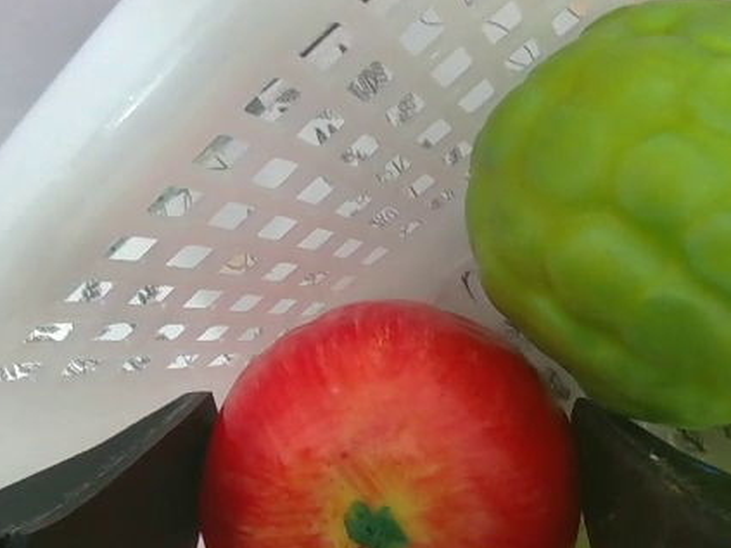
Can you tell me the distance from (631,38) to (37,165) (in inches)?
3.49

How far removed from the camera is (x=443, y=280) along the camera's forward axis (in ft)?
0.592

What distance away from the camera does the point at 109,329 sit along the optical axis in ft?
0.458

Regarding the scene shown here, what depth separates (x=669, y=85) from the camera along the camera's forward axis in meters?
0.094

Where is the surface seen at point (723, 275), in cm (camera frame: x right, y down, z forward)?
(5.0, 0.0, 9.1)

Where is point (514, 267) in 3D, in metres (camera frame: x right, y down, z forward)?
(0.024, -0.001, 0.109)

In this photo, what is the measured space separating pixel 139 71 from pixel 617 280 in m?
0.073

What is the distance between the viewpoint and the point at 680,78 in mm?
94

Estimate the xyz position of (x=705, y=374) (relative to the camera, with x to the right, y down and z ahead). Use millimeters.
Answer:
(51, 15, 97)

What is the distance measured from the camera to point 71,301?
12.5cm

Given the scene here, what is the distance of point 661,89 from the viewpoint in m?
0.094

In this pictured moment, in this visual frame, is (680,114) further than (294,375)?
No

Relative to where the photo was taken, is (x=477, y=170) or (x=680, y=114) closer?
(x=680, y=114)

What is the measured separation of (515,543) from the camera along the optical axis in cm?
10.5

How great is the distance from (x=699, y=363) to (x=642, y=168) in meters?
0.030

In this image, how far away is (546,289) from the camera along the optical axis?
0.106 meters

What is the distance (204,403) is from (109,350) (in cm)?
2.4

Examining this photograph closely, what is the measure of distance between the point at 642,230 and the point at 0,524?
0.297 ft

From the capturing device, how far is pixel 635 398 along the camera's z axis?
0.106 m

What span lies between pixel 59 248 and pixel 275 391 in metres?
0.042
